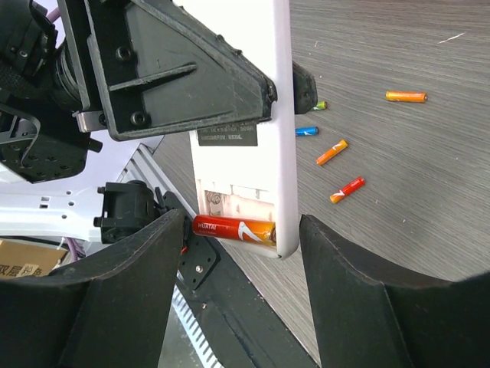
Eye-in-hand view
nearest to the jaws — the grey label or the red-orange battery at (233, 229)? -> The red-orange battery.
